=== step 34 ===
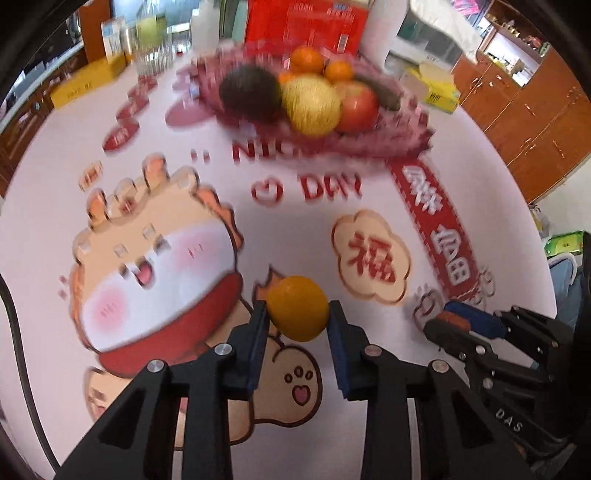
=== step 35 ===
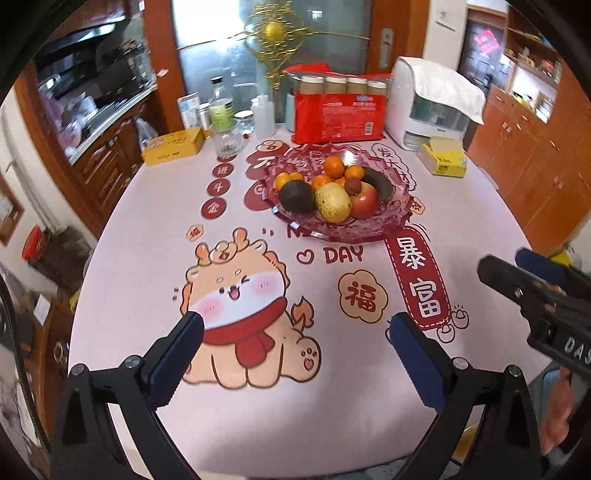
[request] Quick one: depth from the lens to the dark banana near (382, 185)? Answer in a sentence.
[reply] The dark banana near (382, 185) sits about 38.6 cm away.
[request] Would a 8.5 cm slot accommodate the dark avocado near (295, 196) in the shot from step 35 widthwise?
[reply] Yes
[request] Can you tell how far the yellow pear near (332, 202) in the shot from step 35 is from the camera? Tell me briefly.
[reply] About 36.4 cm.
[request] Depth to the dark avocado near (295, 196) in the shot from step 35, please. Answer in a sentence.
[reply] The camera is 35.3 cm from the dark avocado near (295, 196) in the shot from step 35.
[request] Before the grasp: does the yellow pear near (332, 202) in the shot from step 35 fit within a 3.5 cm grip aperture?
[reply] No
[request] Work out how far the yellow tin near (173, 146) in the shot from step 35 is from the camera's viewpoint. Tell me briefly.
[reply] Somewhere near 53.7 cm.
